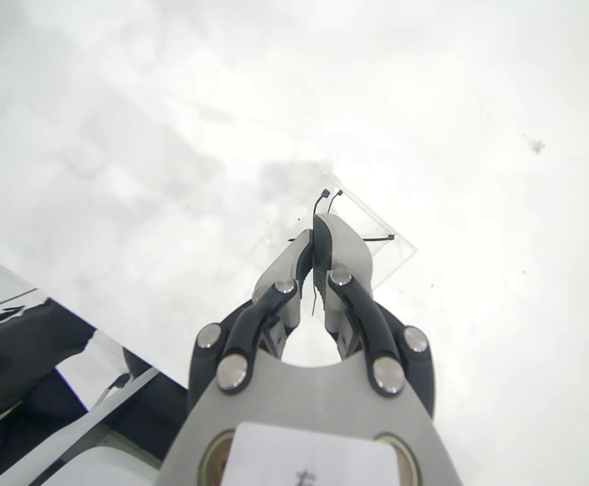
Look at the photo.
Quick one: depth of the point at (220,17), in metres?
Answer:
0.165m
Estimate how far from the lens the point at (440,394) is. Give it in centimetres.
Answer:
21.6cm
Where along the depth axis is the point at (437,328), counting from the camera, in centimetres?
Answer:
20.2cm
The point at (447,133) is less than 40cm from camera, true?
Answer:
yes
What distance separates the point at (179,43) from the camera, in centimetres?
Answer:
17.1cm
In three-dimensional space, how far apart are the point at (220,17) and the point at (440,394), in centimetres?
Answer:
40.7cm
